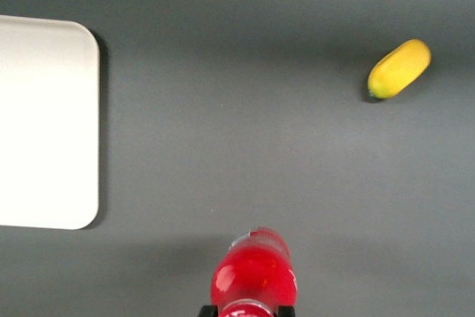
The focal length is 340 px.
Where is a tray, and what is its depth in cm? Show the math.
Location: (32, 127)
Edge pixels: (39, 19), (39, 227)
Apparent size = 227 − 19 = 208 px
Actual size ≈ 27.0 cm
Distance from the camera = focal length × actual size ÷ apparent size = 340 × 27.0 ÷ 208 = 44.1 cm
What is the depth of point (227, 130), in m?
0.460
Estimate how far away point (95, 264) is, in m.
0.477
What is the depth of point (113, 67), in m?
0.444
